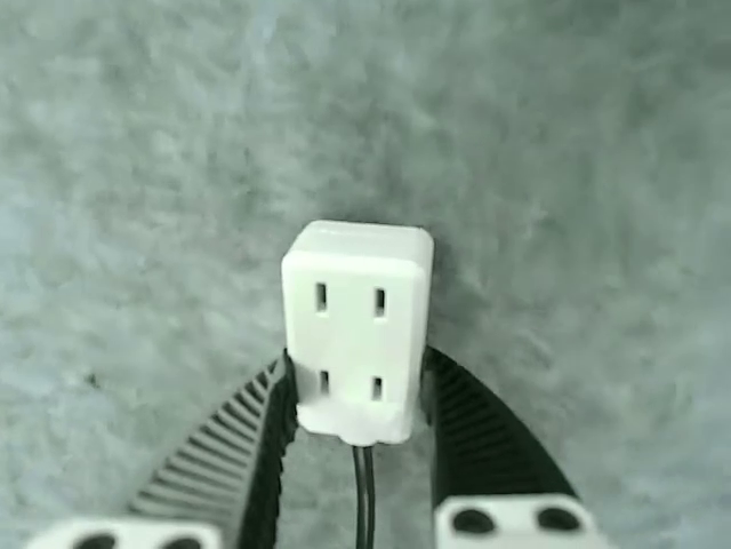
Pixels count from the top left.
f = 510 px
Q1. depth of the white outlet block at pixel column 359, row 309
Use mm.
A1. 103 millimeters

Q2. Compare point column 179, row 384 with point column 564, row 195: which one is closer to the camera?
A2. point column 564, row 195

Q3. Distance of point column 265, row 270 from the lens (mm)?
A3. 119 millimeters

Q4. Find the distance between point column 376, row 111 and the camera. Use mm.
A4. 104 millimeters

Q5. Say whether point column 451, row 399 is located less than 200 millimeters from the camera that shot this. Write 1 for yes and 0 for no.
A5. 1

